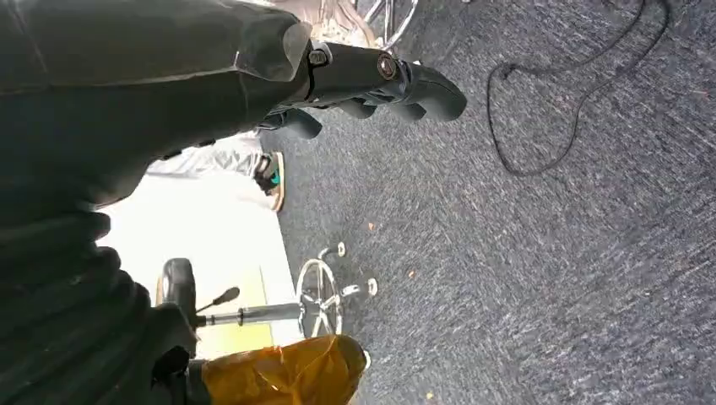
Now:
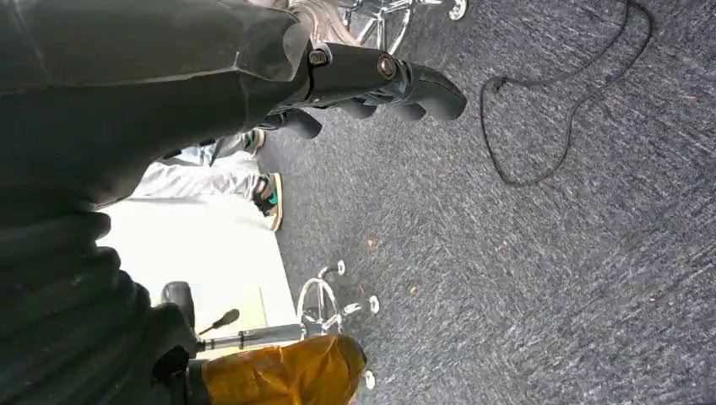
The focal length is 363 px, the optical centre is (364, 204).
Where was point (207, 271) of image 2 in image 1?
[208, 248]
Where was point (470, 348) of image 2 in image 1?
[465, 333]
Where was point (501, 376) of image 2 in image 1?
[494, 361]
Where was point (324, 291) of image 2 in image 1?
[324, 272]
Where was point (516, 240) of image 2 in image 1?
[516, 230]
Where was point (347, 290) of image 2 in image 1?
[346, 272]
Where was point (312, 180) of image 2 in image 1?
[315, 161]
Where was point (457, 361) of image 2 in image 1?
[451, 345]
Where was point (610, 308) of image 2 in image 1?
[604, 300]
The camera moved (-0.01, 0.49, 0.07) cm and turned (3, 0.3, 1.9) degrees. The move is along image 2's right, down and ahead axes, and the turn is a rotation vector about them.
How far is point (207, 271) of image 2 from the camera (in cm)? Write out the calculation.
Match in image 1: (208, 248)
Lens distortion: small
Corrected for the turn = (208, 248) rotated by (-3, -0.3, -1.9) degrees = (206, 273)
Shift in y = 273 - 271 = 2 px, too small to triangulate
Depth ~ 117.3 cm
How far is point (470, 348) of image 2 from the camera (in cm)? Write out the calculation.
Match in image 1: (465, 333)
Lens distortion: small
Corrected for the turn = (465, 333) rotated by (-3, -0.3, -1.9) degrees = (470, 351)
Shift in y = 351 - 348 = 3 px, too small to triangulate
Depth ~ 61.0 cm
